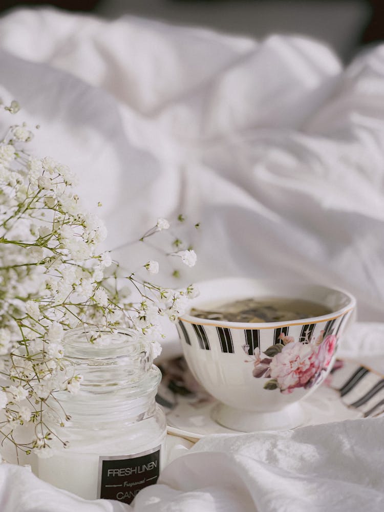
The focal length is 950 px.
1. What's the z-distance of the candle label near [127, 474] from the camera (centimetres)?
The camera is 46.3 centimetres from the candle label near [127, 474].
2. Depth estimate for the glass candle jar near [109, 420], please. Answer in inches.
Roughly 18.3 inches from the viewpoint.
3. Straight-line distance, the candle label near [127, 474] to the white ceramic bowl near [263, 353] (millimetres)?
approx 119 millimetres
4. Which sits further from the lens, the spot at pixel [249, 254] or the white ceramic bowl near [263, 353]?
The spot at pixel [249, 254].
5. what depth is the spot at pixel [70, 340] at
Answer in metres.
Close to 0.479 metres.
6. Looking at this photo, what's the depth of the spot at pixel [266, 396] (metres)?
I'd say 0.553 metres.
